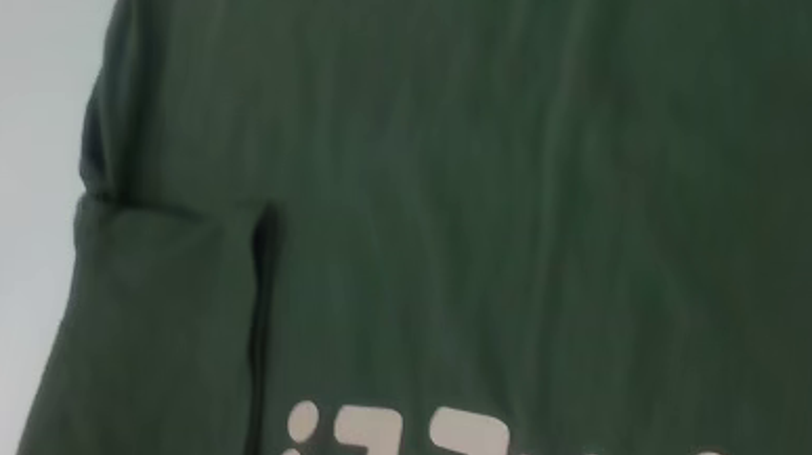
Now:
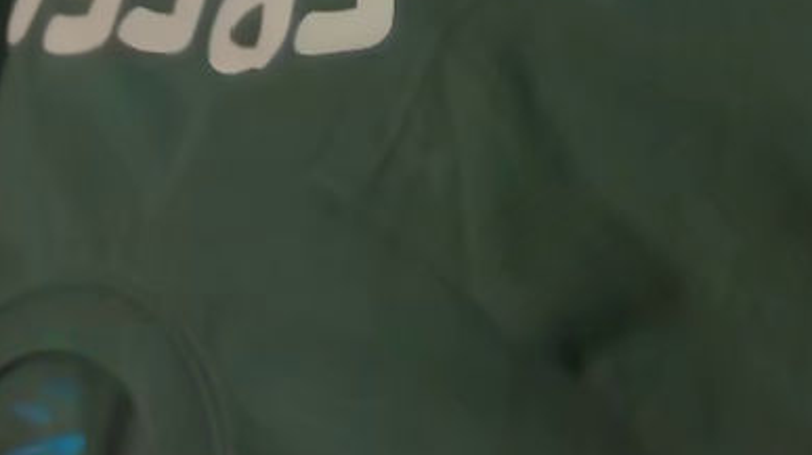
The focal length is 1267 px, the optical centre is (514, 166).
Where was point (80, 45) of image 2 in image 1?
out of view
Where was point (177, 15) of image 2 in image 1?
out of view
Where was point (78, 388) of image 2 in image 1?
out of view
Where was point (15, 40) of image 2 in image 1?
out of view
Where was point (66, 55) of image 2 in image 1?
out of view
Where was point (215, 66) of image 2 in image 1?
out of view
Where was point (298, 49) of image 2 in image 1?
out of view
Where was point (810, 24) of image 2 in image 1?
out of view
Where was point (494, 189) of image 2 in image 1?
out of view
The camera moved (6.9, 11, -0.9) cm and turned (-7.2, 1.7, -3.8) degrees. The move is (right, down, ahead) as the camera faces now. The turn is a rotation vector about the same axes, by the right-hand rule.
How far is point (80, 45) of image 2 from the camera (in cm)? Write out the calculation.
Match in image 1: out of view, so can't triangulate
Estimated depth ≈ 41.0 cm
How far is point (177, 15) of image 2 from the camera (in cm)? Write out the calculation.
Match in image 1: out of view, so can't triangulate
Estimated depth ≈ 38.6 cm
